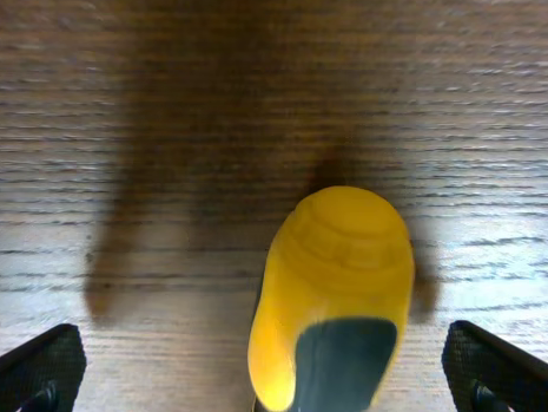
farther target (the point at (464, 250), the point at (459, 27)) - the point at (464, 250)
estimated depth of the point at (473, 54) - 7.4 centimeters
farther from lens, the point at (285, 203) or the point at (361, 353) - the point at (285, 203)
